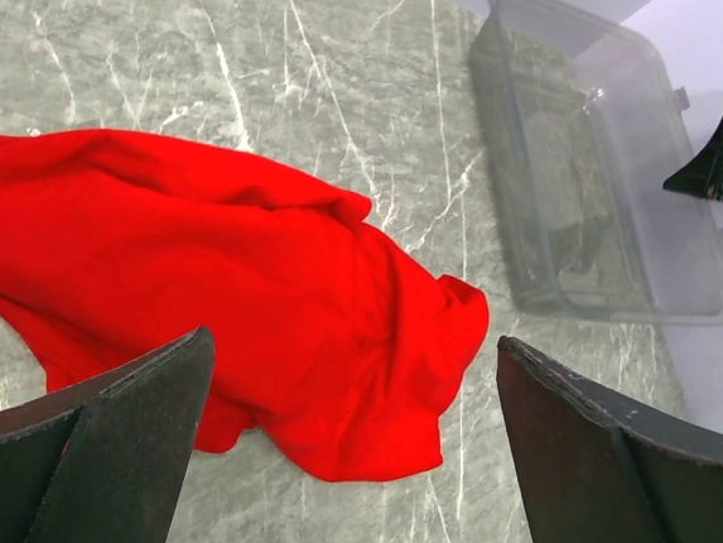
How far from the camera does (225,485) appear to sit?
0.32m

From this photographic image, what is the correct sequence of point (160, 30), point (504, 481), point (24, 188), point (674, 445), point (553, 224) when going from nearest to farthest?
point (674, 445)
point (24, 188)
point (160, 30)
point (504, 481)
point (553, 224)

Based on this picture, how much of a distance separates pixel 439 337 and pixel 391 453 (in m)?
0.10

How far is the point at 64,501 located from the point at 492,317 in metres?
0.48

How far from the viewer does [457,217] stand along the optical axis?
1.758 feet

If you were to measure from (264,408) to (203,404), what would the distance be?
14.2 centimetres

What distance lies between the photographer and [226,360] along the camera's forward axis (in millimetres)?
273

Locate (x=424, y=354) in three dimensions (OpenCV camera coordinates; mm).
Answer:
(47, 62, 366)

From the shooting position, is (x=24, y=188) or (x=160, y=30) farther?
(x=160, y=30)

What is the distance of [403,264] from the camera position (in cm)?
38.6

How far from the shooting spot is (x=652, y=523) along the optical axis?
0.209ft

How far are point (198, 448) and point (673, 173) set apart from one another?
63.9 centimetres

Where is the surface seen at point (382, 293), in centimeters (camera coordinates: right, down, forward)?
(1.7, 1.7, 38.1)

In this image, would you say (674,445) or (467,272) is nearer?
(674,445)

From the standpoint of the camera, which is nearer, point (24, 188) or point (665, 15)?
point (24, 188)

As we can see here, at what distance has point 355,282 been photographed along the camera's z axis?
1.149ft

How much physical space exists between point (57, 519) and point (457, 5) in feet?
2.46

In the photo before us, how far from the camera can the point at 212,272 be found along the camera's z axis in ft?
0.93

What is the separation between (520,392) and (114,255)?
22.0cm

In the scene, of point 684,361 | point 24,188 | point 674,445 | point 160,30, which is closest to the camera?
point 674,445

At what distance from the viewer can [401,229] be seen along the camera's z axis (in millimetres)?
481

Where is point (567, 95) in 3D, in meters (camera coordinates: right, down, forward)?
(0.299, -0.256, 0.714)

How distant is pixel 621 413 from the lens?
0.283 ft
